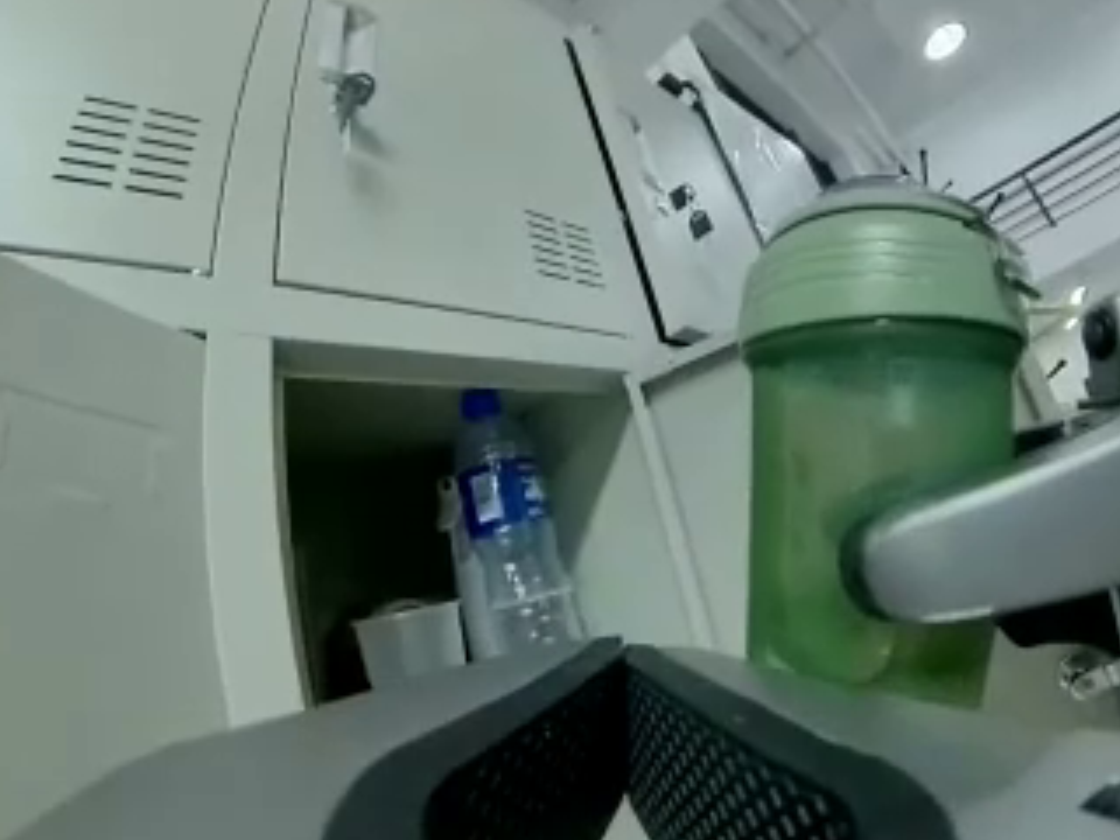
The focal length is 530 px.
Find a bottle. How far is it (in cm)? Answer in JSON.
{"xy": [498, 484], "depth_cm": 36.6}
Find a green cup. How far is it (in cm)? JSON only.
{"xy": [880, 302], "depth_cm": 11.5}
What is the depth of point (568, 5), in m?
1.477
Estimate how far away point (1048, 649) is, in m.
0.234
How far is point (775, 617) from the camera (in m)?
0.134
